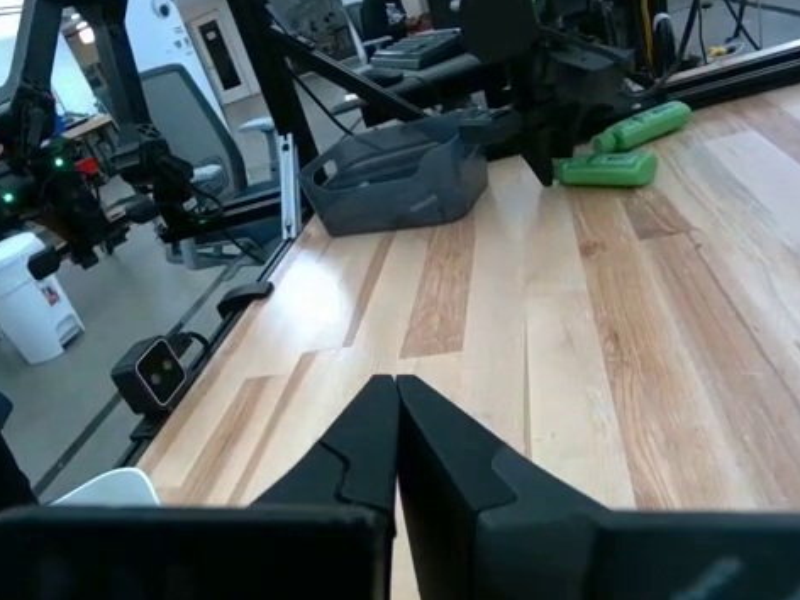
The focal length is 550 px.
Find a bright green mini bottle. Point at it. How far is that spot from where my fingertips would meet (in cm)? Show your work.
Where the fingertips would meet: pixel (396, 398), depth ≈ 10.9 cm
Bright green mini bottle: pixel (665, 119), depth ≈ 58.3 cm
Forward = object depth - fingertip depth = 58.3 - 10.9 = 47.4 cm
Right of the fingertips ≈ 33.4 cm
Down from the fingertips ≈ -21.6 cm
Straight-line distance = √(forward² + right² + down²) = √(47.4² + 33.4² + (-21.6)²) = 61.9 cm
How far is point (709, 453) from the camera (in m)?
0.254
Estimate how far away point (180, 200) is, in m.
0.875
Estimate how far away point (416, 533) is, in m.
0.086
